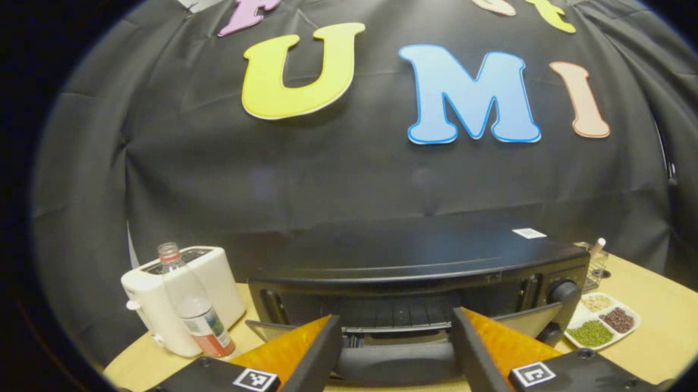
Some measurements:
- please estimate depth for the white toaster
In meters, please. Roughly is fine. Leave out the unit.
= 0.28
